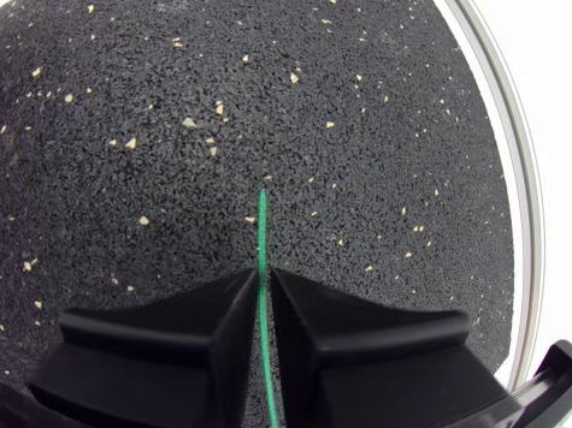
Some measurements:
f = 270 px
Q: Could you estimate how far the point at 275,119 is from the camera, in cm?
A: 14.7 cm from the camera.
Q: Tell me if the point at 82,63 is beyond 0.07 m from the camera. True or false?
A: true
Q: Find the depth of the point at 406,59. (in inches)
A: Somewhere near 7.5 in.
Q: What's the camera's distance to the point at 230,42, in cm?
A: Estimated at 13.7 cm.
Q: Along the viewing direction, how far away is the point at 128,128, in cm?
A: It's about 11.7 cm away.
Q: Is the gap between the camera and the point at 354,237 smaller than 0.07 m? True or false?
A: false
